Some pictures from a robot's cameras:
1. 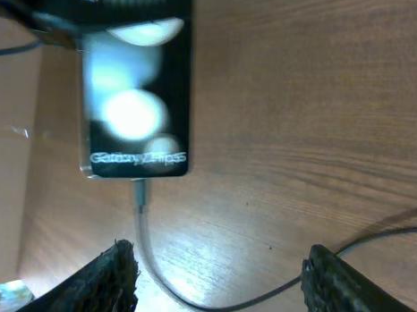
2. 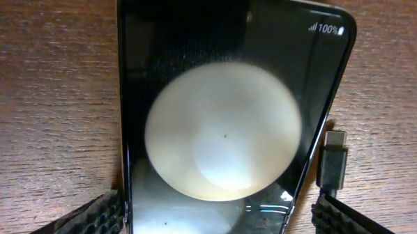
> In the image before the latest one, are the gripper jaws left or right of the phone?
right
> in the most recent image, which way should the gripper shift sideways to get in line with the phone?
right
